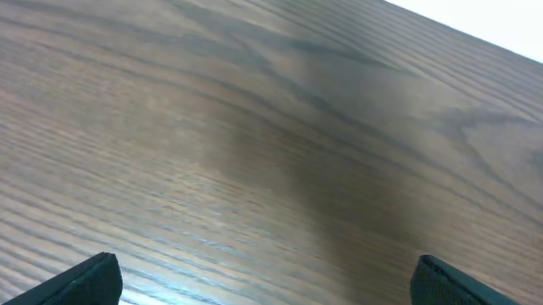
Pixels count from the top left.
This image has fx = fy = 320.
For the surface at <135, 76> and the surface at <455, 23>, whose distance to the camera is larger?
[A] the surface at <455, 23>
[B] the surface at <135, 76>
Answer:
A
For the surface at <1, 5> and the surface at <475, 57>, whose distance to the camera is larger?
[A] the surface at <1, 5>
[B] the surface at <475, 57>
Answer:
B
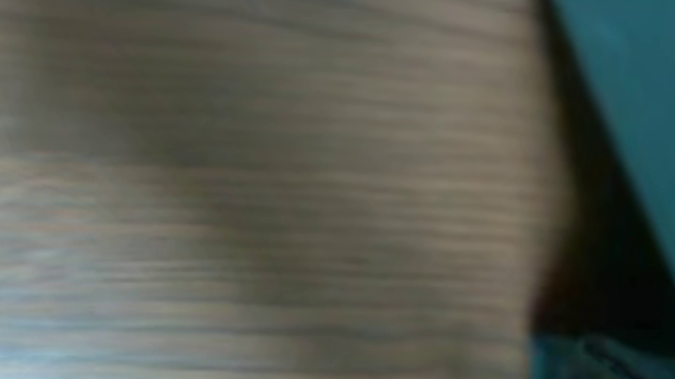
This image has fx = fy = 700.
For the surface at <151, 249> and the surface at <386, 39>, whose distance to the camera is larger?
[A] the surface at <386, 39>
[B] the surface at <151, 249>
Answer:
A
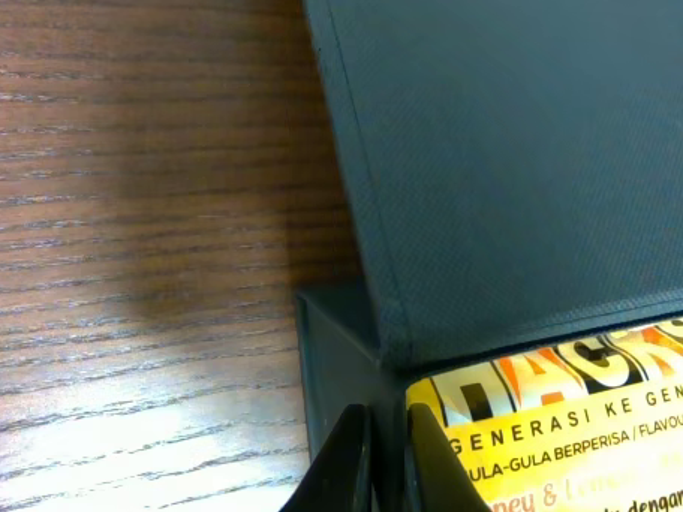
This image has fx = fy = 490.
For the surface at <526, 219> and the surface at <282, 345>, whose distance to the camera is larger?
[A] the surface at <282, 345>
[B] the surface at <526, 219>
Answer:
A
